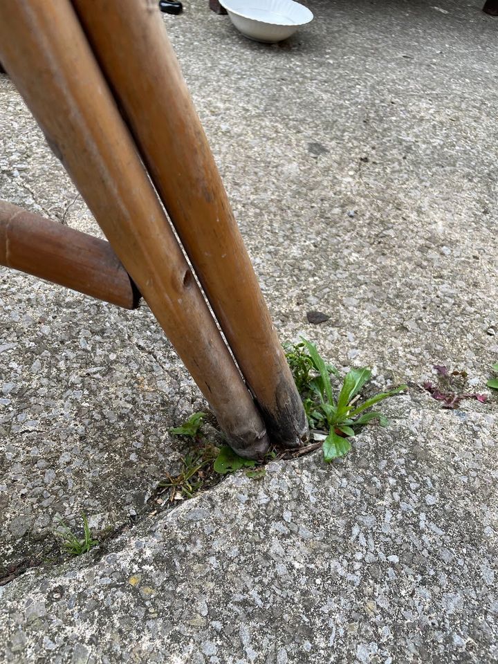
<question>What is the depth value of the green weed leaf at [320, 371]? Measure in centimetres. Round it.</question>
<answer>Roughly 72 cm.</answer>
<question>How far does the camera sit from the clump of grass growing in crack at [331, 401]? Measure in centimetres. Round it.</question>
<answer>Roughly 70 cm.</answer>
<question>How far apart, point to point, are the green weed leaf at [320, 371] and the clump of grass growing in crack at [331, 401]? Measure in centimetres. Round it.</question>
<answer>Roughly 3 cm.</answer>
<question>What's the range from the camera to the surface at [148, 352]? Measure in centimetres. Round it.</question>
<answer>Roughly 76 cm.</answer>
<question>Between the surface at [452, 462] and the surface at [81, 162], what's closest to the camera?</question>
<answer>The surface at [81, 162].</answer>
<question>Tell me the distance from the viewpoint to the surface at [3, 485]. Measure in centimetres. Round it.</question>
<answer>Roughly 65 cm.</answer>
